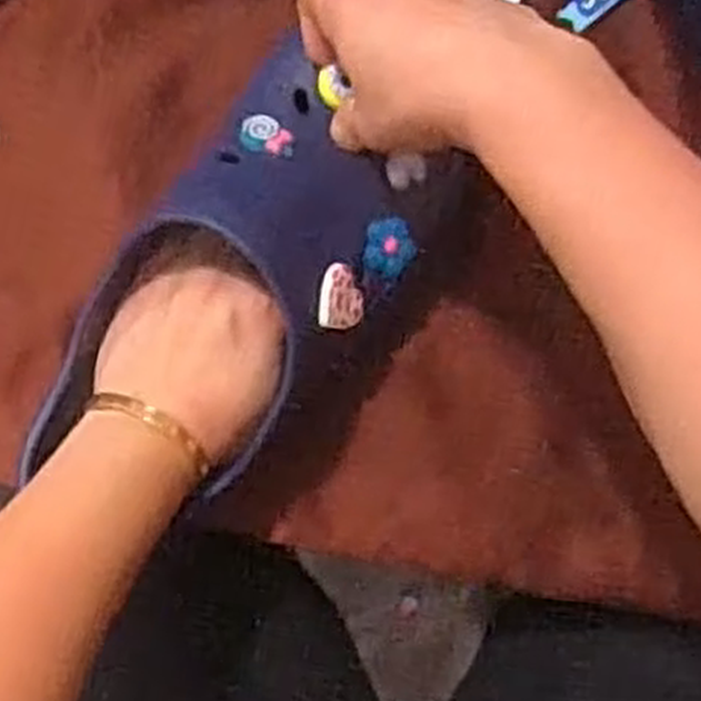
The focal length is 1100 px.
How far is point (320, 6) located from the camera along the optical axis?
0.433 m

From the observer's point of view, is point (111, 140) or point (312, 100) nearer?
point (312, 100)

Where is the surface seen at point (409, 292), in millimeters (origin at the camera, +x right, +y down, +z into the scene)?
(27, -27, 515)

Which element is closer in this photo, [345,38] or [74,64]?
[345,38]

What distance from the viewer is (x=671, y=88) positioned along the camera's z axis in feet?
1.800

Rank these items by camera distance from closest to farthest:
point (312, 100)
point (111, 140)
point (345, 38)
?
point (345, 38)
point (312, 100)
point (111, 140)

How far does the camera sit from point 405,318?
1.699ft

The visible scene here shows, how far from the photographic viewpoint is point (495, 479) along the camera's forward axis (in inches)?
20.38

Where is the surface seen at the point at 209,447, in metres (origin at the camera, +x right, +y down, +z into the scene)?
(-0.059, 0.041, 0.464)

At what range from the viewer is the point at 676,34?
0.558 metres

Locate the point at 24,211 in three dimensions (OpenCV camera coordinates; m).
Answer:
(-0.154, -0.066, 0.527)

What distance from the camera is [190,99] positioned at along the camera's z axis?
21.46 inches

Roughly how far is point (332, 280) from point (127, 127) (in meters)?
0.154

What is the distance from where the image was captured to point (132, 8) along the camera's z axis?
0.546 m

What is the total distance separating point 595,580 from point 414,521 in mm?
88

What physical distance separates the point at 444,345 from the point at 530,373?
0.138 ft

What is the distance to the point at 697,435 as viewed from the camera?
32.1 centimetres

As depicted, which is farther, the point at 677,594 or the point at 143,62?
the point at 143,62

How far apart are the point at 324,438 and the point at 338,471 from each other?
0.68 inches

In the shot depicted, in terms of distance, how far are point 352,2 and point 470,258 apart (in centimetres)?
13.6

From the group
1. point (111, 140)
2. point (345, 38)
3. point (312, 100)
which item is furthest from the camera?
point (111, 140)

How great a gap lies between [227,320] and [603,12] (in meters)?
0.256

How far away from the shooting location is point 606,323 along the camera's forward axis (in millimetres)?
345
